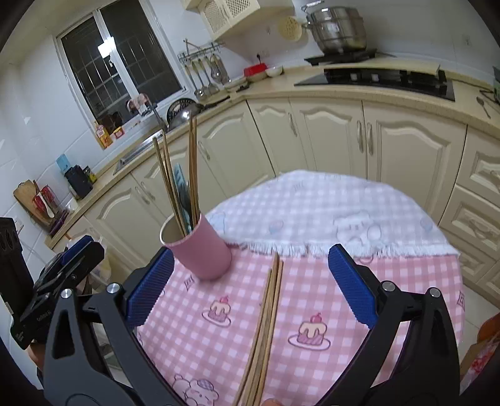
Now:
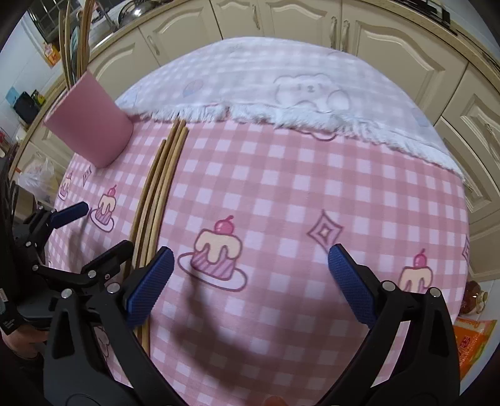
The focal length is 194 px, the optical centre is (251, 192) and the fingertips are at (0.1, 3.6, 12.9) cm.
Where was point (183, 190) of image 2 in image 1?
[287, 301]
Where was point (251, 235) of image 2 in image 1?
[331, 321]
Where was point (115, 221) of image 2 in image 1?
[231, 320]
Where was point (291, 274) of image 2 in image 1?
[353, 336]
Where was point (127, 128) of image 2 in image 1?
[228, 254]
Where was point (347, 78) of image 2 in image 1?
[378, 210]
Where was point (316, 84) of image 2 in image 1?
[360, 222]
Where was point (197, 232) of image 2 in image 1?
[299, 323]
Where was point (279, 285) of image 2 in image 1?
[347, 343]
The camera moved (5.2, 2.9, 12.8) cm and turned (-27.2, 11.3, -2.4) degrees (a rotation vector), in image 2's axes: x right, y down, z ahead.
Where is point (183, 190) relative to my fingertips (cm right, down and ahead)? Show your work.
In image 1: (287, 301)
Lens distortion: too large to triangulate
Depth ≈ 15.7 cm
Right of the camera ≈ -5.8 cm
Down from the camera ≈ -0.2 cm
From the fingertips = (right, down, depth) − fingertips = (-5.8, -0.2, 15.7) − (0.1, 3.6, 12.9) = (-5.9, -3.8, 2.8) cm
Between the fingers? no
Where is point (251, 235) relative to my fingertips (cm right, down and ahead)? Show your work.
In image 1: (331, 321)
Lens distortion: too large to triangulate
Depth ≈ 13.2 cm
Right of the camera = (x − centre x) × depth / focal length = (251 − 251) × 13.2 / 194 = 0.0 cm
Down from the camera = (y − centre y) × depth / focal length = (235 − 192) × 13.2 / 194 = 2.9 cm
From the fingertips = (right, down, depth) − fingertips = (0.0, 2.9, 13.2) − (0.1, 3.6, 12.9) = (-0.1, -0.7, 0.3) cm
Between the fingers? yes
